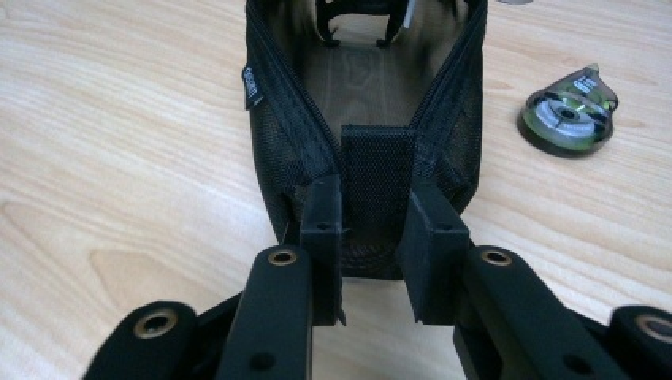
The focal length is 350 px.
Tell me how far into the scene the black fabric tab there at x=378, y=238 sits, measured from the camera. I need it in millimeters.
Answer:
95 millimeters
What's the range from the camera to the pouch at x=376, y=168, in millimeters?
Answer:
87 millimeters
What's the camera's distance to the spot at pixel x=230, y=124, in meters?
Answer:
0.208 meters
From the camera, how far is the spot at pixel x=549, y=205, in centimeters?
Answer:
17.8 centimeters
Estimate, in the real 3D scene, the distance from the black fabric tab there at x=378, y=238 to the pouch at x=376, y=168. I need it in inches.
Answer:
0.8 inches
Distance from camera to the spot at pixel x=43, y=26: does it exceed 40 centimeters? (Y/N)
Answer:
N
